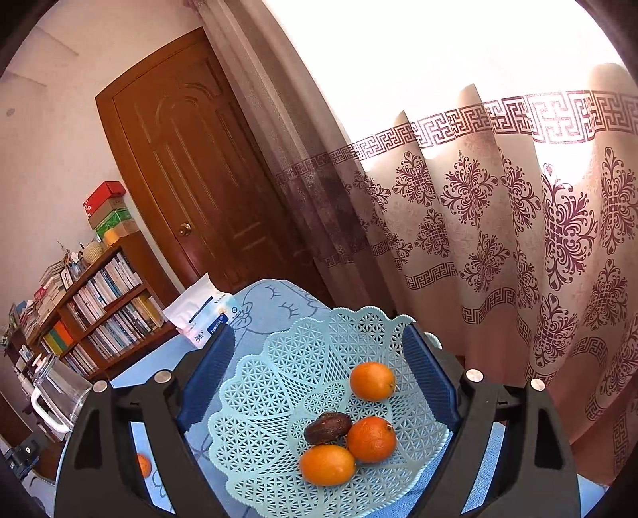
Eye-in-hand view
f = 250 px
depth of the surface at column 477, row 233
38.6 centimetres

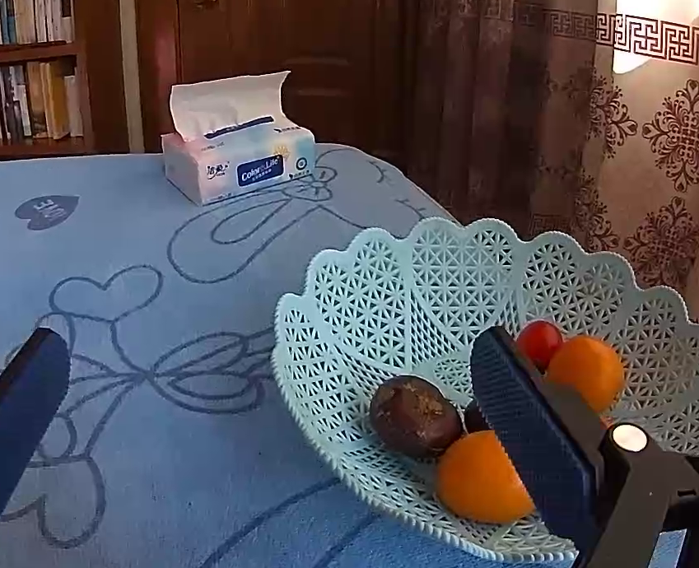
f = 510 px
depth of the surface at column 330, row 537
18.3 centimetres

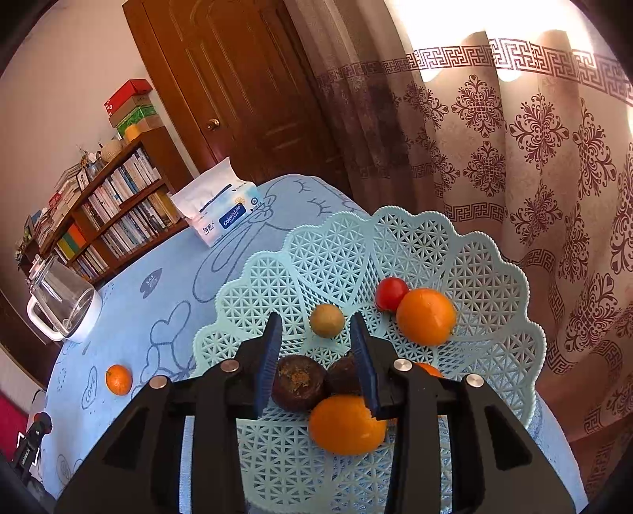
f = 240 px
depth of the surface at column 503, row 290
11.7 centimetres

